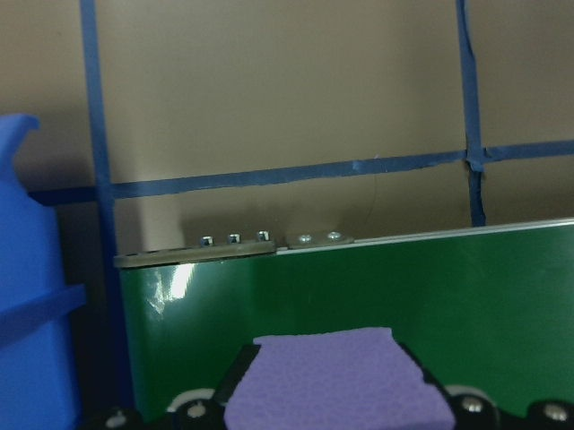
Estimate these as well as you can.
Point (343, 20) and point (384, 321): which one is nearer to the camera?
For point (343, 20) versus point (384, 321), closer to the camera is point (384, 321).
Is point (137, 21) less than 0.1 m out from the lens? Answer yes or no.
No.
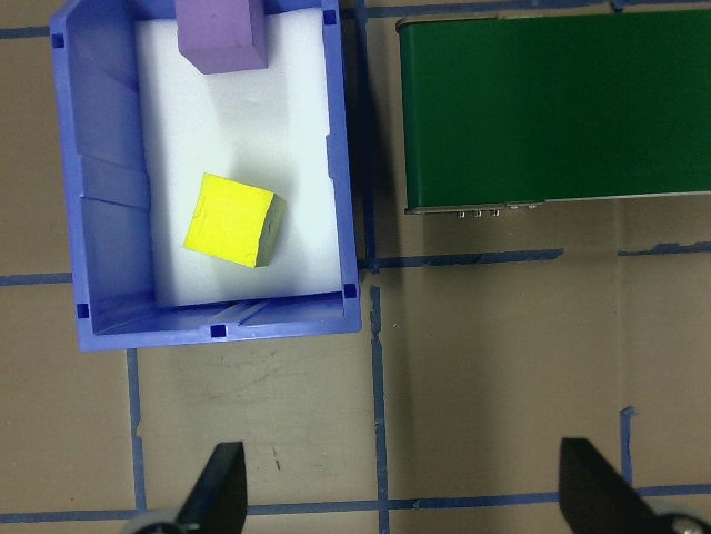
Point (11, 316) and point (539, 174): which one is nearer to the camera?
For point (11, 316) versus point (539, 174), closer to the camera is point (539, 174).
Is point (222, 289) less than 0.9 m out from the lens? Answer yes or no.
Yes.
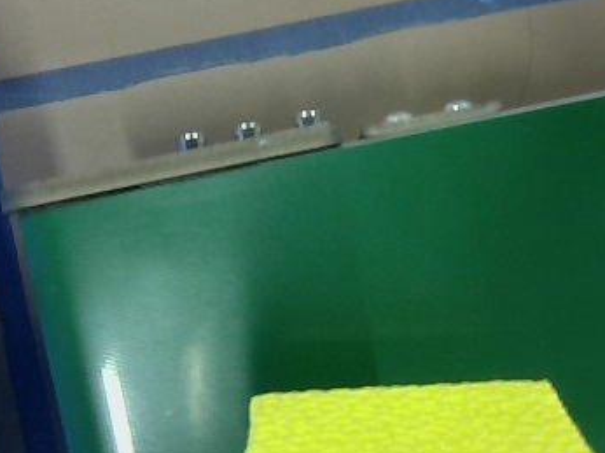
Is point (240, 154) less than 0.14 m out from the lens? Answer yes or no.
No.
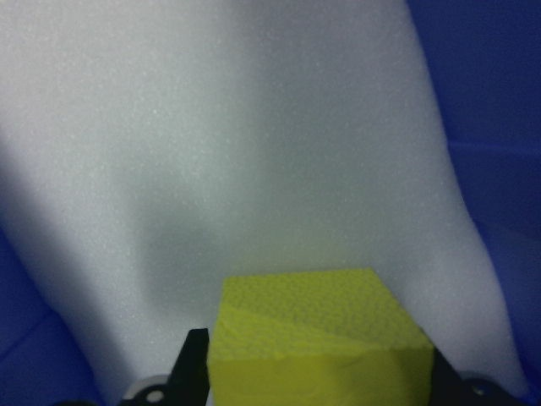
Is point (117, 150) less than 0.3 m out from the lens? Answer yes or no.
Yes.
